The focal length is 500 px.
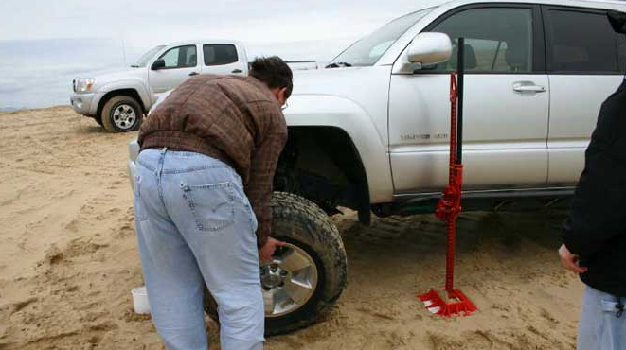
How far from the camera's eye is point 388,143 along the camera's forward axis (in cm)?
300

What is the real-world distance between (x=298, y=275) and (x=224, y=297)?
2.78 ft

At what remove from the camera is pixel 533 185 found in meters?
3.27

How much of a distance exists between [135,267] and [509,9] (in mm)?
3286

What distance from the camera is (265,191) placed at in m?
2.08

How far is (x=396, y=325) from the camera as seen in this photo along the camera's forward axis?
2922 mm

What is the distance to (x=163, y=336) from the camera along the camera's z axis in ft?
6.95

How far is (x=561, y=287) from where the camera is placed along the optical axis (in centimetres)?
334

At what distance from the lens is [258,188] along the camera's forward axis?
206 cm

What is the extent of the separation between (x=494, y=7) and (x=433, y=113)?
2.96ft

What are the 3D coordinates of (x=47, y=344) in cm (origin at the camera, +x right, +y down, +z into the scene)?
(-152, 97, 287)

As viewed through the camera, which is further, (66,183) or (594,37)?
(66,183)

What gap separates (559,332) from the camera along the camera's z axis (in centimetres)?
281

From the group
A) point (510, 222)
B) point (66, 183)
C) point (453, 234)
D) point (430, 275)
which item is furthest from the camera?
point (66, 183)

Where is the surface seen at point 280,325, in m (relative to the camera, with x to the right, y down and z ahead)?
(-0.18, 0.85, 2.82)

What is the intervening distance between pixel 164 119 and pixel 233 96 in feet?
0.91

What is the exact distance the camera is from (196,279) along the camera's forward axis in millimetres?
2139

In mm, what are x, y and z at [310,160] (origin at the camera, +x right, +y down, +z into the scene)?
(-19, -99, 3363)

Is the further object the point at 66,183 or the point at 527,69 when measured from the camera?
the point at 66,183

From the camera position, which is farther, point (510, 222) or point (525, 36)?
point (510, 222)

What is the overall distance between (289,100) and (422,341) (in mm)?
1547

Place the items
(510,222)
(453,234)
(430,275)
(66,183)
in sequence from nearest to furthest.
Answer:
1. (453,234)
2. (430,275)
3. (510,222)
4. (66,183)

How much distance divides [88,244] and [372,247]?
8.05 ft
